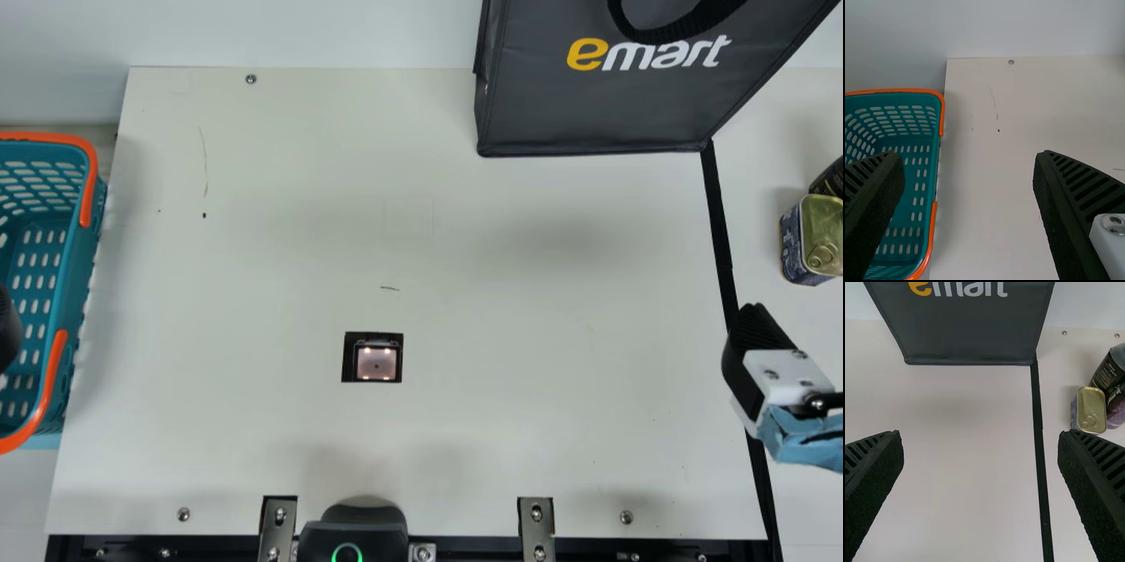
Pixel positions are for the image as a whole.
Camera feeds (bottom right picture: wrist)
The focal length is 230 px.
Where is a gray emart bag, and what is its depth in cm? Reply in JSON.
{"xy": [971, 332], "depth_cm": 43.6}
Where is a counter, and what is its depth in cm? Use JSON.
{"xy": [967, 456], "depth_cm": 44.2}
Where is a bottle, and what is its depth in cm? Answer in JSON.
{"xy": [1114, 370], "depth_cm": 41.3}
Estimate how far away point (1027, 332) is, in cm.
44.3
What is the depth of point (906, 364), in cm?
52.6
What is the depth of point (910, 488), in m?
0.412
